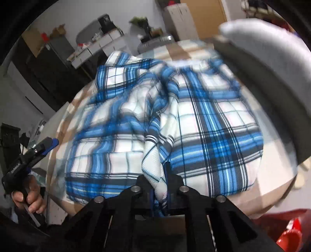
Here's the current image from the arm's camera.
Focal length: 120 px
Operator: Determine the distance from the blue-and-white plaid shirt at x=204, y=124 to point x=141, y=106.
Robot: 8.8 centimetres
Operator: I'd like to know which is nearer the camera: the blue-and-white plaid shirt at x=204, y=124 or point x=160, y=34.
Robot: the blue-and-white plaid shirt at x=204, y=124
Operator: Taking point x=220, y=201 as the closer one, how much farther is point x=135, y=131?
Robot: 8.5 centimetres
